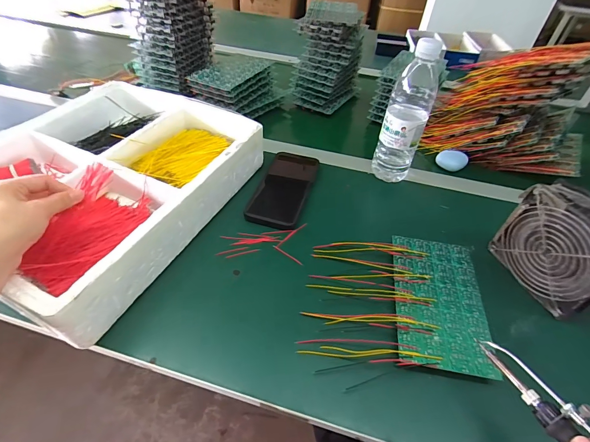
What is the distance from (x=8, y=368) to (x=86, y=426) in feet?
1.048

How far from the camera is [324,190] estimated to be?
1.859ft

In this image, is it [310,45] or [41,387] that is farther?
[41,387]

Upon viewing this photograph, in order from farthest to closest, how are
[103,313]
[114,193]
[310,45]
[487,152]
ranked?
[310,45], [487,152], [114,193], [103,313]

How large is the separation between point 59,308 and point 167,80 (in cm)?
55.8

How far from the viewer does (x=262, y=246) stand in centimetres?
44.2

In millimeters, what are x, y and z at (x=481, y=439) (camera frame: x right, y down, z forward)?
(184, 215, 318)

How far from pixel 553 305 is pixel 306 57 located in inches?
24.36

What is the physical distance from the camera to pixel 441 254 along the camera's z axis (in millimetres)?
433

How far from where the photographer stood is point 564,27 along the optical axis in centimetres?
204.0

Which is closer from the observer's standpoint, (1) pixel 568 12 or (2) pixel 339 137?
(2) pixel 339 137

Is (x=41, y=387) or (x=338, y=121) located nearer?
(x=338, y=121)

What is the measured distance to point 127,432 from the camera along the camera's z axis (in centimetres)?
92.0

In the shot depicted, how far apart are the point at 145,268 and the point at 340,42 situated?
575 millimetres

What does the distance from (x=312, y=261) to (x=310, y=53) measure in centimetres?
48.8

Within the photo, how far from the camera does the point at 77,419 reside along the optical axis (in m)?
0.919

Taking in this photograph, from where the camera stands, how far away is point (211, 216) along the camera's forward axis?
0.470m

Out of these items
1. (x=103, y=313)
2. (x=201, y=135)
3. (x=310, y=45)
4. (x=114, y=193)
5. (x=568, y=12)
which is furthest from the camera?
(x=568, y=12)

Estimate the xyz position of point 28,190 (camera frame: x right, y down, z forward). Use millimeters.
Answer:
(-279, -32, 337)

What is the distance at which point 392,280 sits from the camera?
0.403 meters

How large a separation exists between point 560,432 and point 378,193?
39.1 cm

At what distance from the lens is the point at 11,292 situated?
0.295 meters

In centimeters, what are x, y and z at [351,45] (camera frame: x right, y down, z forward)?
(11.5, -35.9, 65.9)
